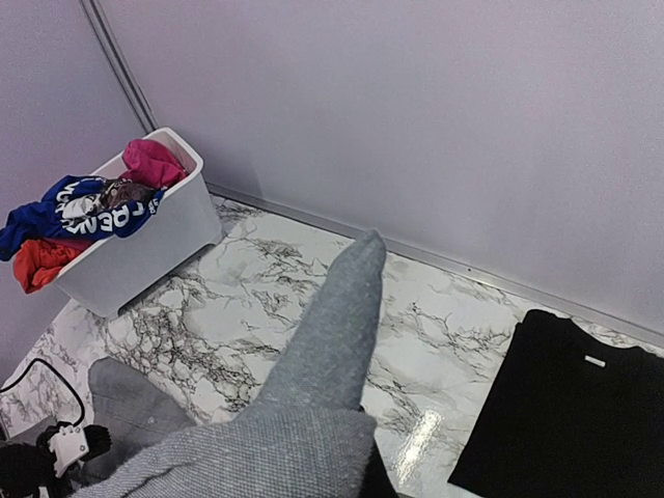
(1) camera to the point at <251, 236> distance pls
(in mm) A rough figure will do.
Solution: ~659 millimetres.
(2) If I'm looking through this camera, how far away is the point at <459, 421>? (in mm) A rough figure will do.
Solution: ~376 millimetres.
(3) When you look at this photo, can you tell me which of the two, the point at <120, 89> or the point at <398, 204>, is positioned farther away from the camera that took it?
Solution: The point at <120, 89>.
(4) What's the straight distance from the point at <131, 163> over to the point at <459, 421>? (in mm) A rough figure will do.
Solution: ~700 millimetres.
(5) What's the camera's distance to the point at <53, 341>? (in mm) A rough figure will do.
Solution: ~585 millimetres.
